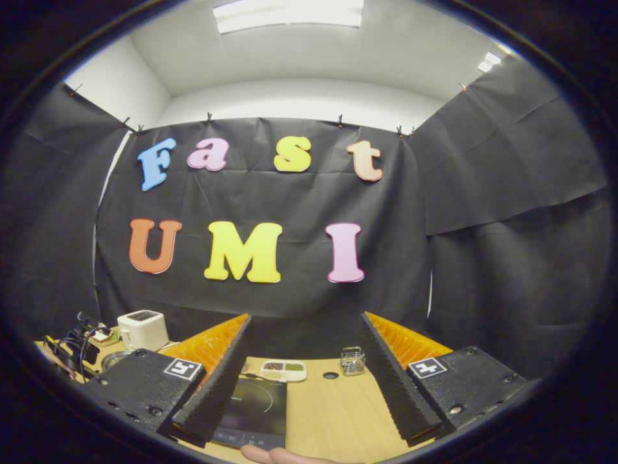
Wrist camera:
- how far past the point at column 434, row 233 is the point at column 217, row 147, depth-wise
[A] 76 mm [B] 163 mm
- [B] 163 mm
- In this picture, how far from the camera is the point at column 438, row 214?
[A] 852 mm [B] 1449 mm
- [A] 852 mm
- For this image, determine the depth of the point at column 149, row 155.
[A] 3092 mm [B] 2097 mm [C] 1422 mm [D] 965 mm
- [D] 965 mm
- Which one's further back, the point at column 214, row 250 or the point at column 356, row 87?
[A] the point at column 356, row 87 [B] the point at column 214, row 250
- [A] the point at column 356, row 87
- Give me the range from the camera to the point at column 370, row 249.
[A] 1480 mm [B] 937 mm
- [B] 937 mm
